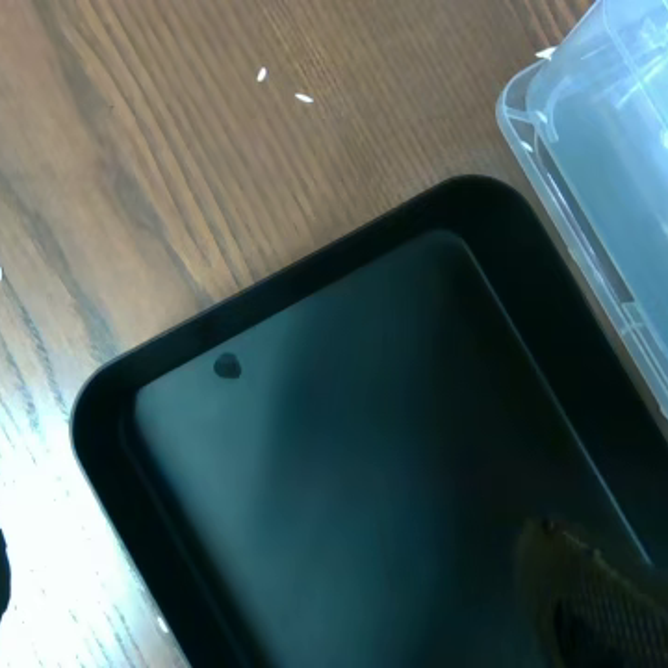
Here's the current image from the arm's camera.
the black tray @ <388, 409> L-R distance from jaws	2 in right
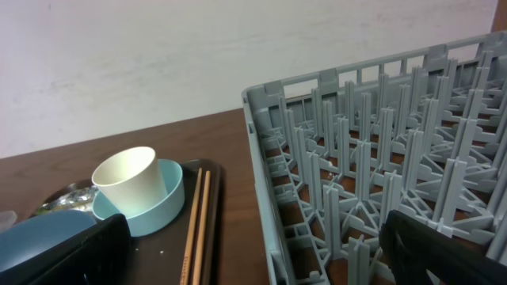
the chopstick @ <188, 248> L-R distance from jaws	3 in left
